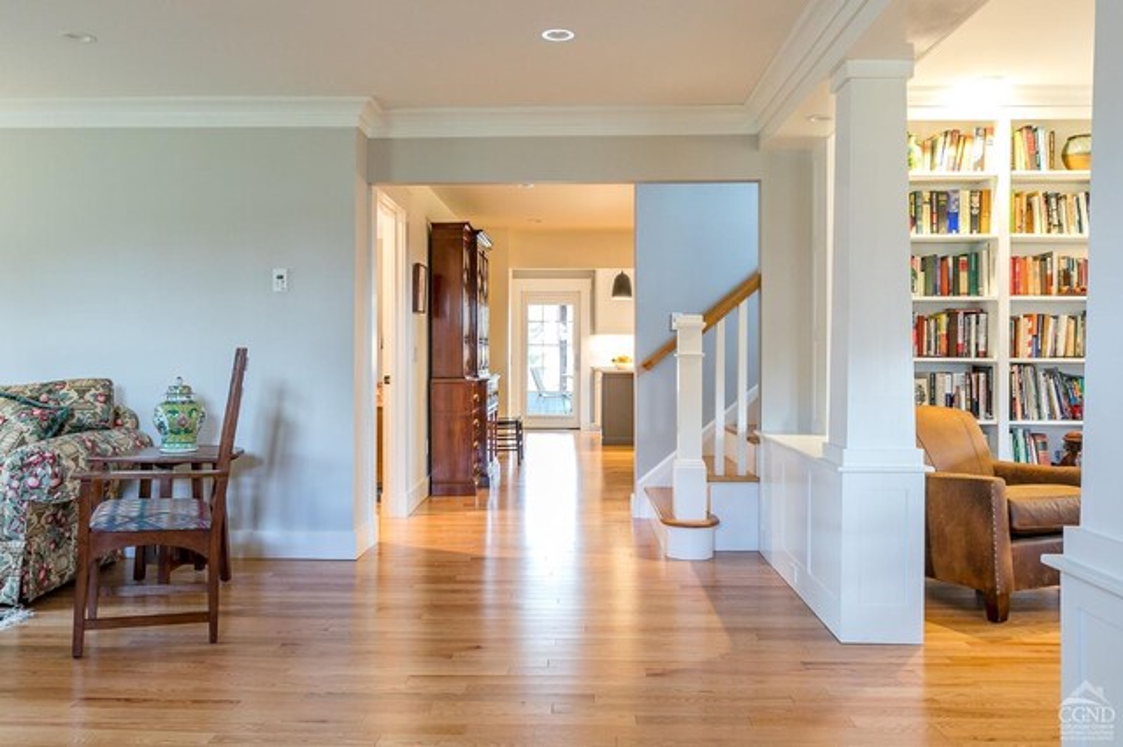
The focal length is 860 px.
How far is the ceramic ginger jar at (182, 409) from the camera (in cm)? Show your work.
Opposite edges: (179, 376), (179, 452)
Actual size: about 34.5 cm
Apparent size = 452 - 376 = 76 px
Distance from the camera = focal length * actual size / apparent size = 860 * 34.5 / 76 = 390.4 cm
